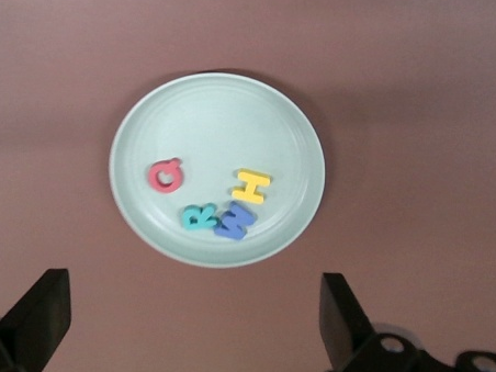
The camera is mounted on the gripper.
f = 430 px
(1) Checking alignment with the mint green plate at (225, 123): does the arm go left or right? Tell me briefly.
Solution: Easy: right.
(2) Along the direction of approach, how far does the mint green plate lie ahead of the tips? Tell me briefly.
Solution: About 242 mm along the axis.
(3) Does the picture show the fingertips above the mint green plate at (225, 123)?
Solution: No.
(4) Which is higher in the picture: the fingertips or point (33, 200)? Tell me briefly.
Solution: In the picture, point (33, 200) appears higher than the fingertips.
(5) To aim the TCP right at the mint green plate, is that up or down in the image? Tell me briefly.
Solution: Needs to go up.
